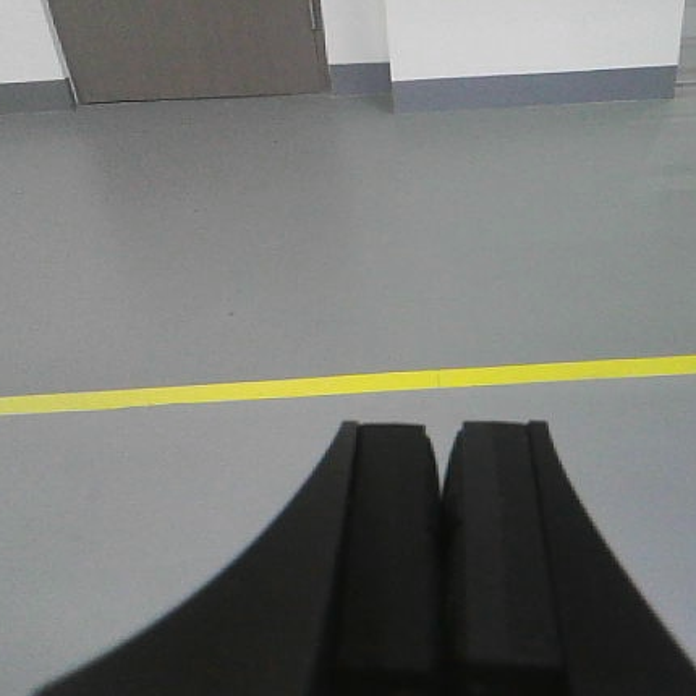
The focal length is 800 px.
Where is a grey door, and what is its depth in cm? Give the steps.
Location: (174, 8)
Opposite edges: (53, 12), (319, 1)
Size in the image = sqrt((319 - 53)**2 + (12 - 1)**2) = 266 px
True size ~ 92.5 cm
Depth = focal length * true size / size in the image = 800 * 92.5 / 266 = 278.2 cm
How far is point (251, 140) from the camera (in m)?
2.611
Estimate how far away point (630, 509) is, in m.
1.240
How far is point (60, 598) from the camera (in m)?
1.160
